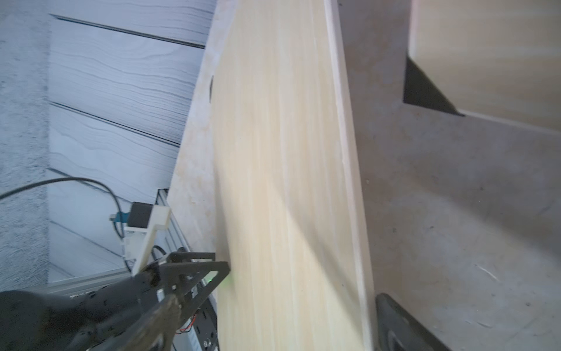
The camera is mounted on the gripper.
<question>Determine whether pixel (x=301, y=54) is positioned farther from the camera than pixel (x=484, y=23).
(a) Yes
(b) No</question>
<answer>(a)</answer>
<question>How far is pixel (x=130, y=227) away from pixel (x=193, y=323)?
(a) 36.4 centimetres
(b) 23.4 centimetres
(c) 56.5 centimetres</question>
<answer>(b)</answer>
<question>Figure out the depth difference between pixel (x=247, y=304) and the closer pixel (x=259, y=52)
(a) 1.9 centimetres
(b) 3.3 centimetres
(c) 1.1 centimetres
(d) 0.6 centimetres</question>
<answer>(b)</answer>
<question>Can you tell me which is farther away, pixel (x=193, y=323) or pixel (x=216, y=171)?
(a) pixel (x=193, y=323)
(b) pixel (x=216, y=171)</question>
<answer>(a)</answer>
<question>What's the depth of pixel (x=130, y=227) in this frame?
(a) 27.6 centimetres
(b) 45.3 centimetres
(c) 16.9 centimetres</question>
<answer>(a)</answer>
